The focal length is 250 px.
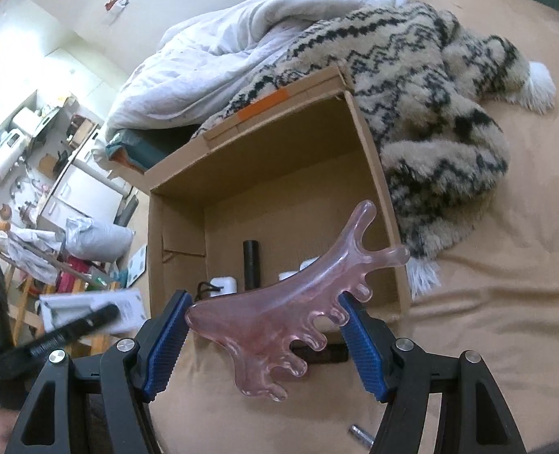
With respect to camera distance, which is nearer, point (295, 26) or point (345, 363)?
point (345, 363)

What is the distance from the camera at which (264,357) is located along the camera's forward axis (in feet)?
0.332

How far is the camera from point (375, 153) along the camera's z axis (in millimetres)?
200

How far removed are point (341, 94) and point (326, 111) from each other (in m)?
0.026

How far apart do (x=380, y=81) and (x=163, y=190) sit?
0.339 metres

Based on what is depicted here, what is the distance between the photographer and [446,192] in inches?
7.67

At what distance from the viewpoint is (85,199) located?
2.079m

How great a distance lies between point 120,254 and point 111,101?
7.200 ft

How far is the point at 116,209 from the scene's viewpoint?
2.405 meters

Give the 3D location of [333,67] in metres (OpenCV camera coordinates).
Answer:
(0.084, -0.238, 0.320)

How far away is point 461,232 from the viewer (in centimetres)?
20.8

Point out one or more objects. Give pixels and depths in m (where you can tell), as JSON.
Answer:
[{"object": "open brown cardboard box", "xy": [268, 175], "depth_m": 0.324}, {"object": "black cylinder", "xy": [252, 266], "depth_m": 0.314}, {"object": "tan bedsheet", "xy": [494, 294]}]

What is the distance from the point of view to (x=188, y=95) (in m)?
0.522

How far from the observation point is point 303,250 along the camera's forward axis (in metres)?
0.294

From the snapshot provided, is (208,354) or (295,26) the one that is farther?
(295,26)

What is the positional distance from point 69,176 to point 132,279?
1.574 metres

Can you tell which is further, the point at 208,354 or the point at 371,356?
the point at 208,354

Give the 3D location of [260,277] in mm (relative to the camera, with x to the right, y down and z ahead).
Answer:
(-24, 65, 318)
